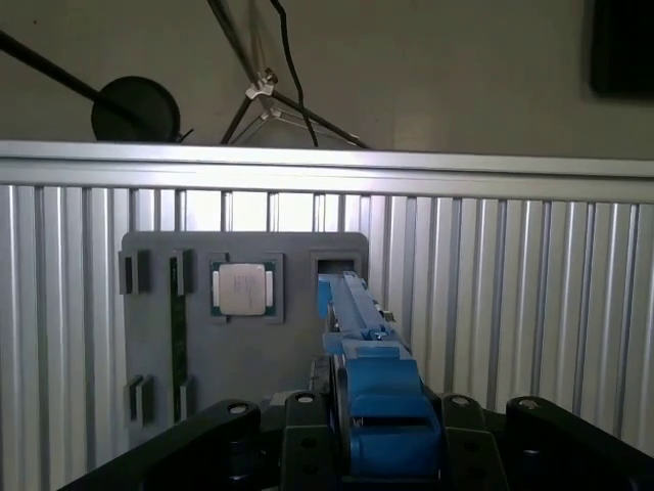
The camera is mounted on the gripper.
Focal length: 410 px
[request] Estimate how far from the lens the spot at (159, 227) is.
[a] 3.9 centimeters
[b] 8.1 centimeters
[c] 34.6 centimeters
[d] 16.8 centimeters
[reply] c
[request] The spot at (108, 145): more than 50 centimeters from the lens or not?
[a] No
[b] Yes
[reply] a
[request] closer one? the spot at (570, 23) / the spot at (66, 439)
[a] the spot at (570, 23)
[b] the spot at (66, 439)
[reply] b
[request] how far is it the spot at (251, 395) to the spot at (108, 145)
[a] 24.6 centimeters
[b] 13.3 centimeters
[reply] a
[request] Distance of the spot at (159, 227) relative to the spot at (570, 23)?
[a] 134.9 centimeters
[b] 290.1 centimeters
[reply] a
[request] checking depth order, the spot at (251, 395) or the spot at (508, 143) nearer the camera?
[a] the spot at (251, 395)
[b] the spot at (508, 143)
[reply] a
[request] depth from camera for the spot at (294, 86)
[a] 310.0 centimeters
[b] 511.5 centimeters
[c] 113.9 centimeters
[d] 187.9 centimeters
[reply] c
